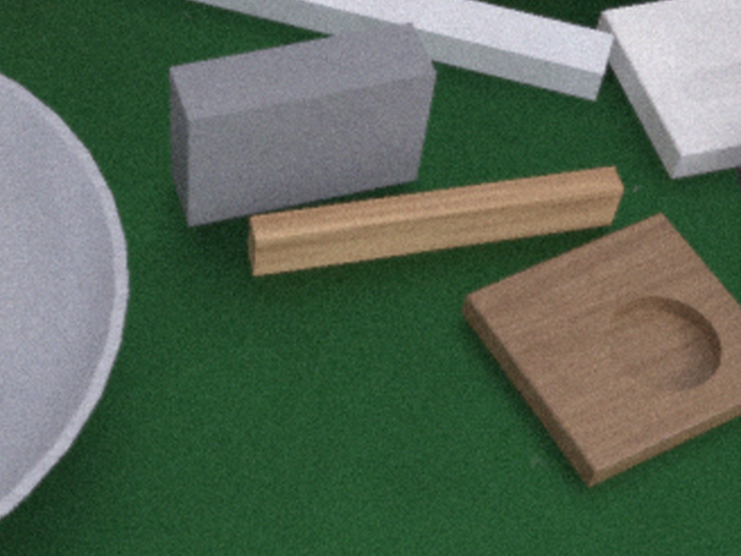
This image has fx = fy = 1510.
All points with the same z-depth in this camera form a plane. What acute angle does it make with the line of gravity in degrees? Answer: 53 degrees
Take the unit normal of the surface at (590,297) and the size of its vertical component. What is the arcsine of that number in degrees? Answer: 90 degrees
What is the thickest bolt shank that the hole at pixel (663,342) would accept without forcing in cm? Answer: 3.1 centimetres
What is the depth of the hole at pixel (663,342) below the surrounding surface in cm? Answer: 0.6 centimetres
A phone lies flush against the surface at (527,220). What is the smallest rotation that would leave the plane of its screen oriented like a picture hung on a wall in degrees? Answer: 0 degrees
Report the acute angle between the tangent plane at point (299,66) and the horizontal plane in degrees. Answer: 0 degrees
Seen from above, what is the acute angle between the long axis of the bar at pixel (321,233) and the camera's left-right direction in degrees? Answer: 14 degrees
